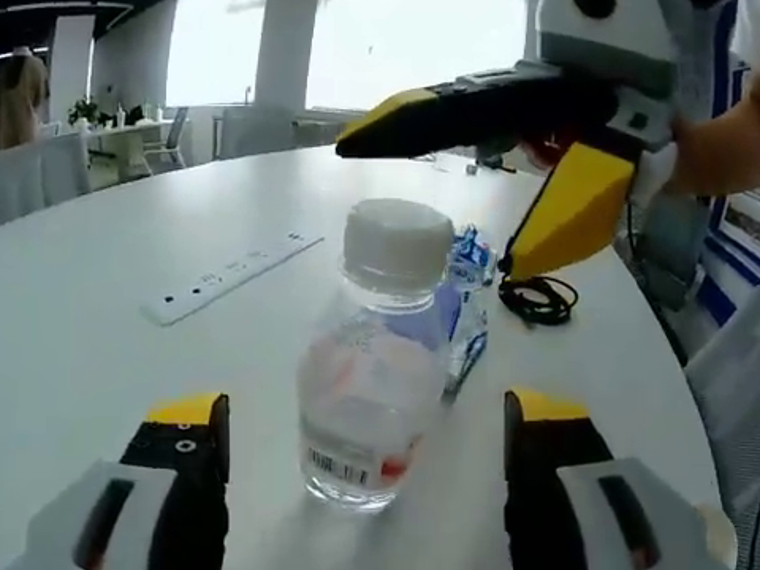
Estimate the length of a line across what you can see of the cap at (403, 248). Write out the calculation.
True size: about 3.0 cm
Edge pixels: (345, 235), (447, 258)
Apparent size = sqrt((447 - 345)^2 + (258 - 235)^2) = 105 px
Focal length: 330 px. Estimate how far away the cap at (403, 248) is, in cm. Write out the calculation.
Depth = focal length * true size / apparent size = 330 * 3.0 / 105 = 9.4 cm
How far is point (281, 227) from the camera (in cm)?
54.0
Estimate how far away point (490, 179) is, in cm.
125.9
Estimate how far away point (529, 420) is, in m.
0.09
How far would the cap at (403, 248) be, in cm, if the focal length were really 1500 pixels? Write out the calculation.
Depth = focal length * true size / apparent size = 1500 * 3.0 / 105 = 42.9 cm
